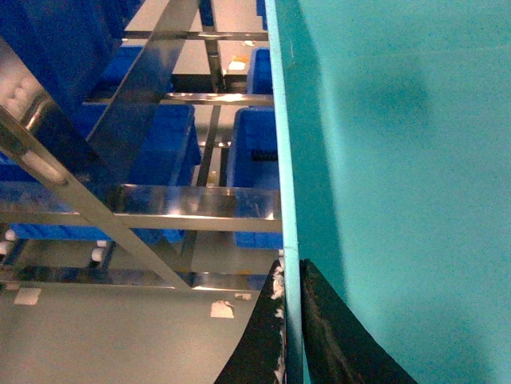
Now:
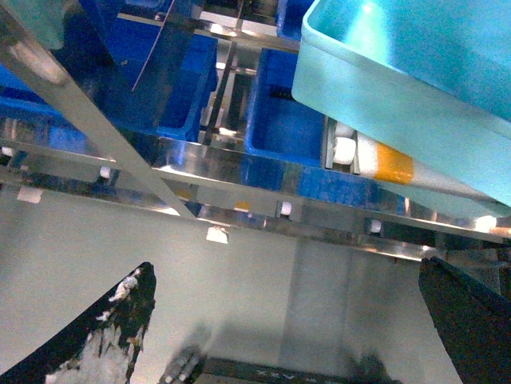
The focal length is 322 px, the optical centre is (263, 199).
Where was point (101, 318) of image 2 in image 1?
on the gripper
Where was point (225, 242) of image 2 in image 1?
[231, 316]
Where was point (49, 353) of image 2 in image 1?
on the gripper
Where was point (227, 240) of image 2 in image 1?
[233, 314]
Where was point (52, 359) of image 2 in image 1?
on the gripper
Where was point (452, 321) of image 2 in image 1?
on the gripper
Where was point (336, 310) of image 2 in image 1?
hidden
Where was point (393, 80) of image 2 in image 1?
hidden
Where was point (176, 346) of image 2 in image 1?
out of view
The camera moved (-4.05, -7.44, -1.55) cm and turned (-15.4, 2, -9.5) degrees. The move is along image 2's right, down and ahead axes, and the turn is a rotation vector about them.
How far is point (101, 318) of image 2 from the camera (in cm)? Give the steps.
Same point in image 1: it moves with the camera, so can't triangulate
Depth by eye: about 7.2 cm
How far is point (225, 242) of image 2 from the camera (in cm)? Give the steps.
Same point in image 1: (231, 316)
Lens distortion: small
With the camera's turn undone = (231, 316) rotated by (15.4, -2, 9.5) degrees = (211, 218)
Shift in y = 218 - 242 = -24 px
Pixels from centre = 218 - 199 = 19 px
Depth = (focal length * move down - pixels from centre * move ahead) / shift = (322 * (-7.44) - 19 * (-1.55)) / (-24) = (-2395.68 - (-29.45)) / (-24) = -2366.23 / (-24) = 98.6 cm
